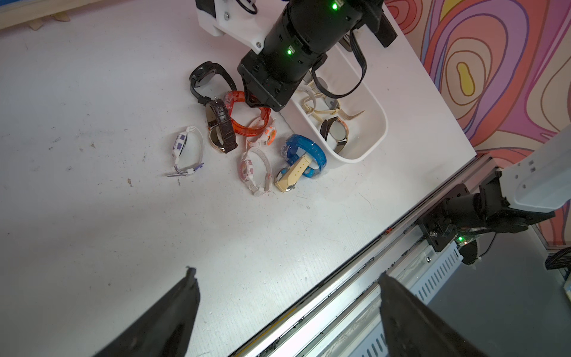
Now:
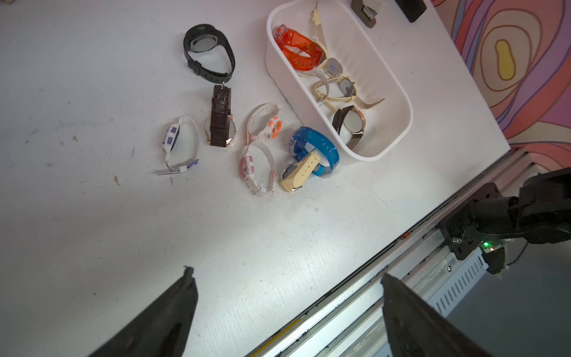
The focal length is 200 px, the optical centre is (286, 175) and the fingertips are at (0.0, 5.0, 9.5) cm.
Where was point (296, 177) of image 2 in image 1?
[290, 177]
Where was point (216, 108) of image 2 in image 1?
[218, 118]
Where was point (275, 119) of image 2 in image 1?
[270, 128]
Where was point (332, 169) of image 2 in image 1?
[320, 170]
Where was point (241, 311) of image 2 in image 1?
[242, 299]
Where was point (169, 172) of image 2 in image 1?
[177, 174]
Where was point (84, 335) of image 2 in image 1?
[100, 323]
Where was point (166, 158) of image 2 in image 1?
[176, 161]
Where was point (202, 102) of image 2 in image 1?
[205, 115]
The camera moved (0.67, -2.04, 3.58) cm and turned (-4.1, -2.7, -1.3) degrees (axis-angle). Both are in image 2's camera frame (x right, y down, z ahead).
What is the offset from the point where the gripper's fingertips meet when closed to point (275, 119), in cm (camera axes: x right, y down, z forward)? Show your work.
In image 1: (270, 128)
Lens distortion: small
Corrected for the turn = (270, 128) rotated by (4.1, 2.7, 1.3) degrees = (280, 113)
Parallax in y = 113 - 119 = -6 px, too small to triangulate
Estimated depth ≈ 27.5 cm
Right of the camera ≈ -1.5 cm
Down from the camera ≈ -7.3 cm
From the fingertips = (right, down, depth) - fingertips = (-1.5, -7.3, 27.5) - (0.0, 5.0, 9.5) = (-1.5, -12.3, 18.0) cm
Would the fingertips close on that exact spot? no
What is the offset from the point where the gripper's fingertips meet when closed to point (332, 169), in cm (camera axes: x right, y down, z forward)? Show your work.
In image 1: (320, 170)
Lens distortion: small
Corrected for the turn = (320, 170) rotated by (4.1, 2.7, 1.3) degrees = (330, 156)
Parallax in y = 156 - 169 = -13 px
Pixels from centre = 156 - 175 = -19 px
Depth = (focal length · move down - pixels from centre · move ahead) / parallax = (200 · (-2.04) - (-19) · 3.58) / (-13) = (-408 - (-68.02)) / (-13) = -339.98 / (-13) = 26.2 cm
Right of the camera = (x - centre x) · depth / focal length = (332 - 286) · 26.2 / 200 = 6.0 cm
Down from the camera = (y - centre y) · depth / focal length = (169 - 175) · 26.2 / 200 = -0.8 cm
From the fingertips = (right, down, depth) - fingertips = (6.0, -0.8, 26.2) - (0.0, 5.0, 9.5) = (6.0, -5.8, 16.7) cm
Would the fingertips close on that exact spot? no
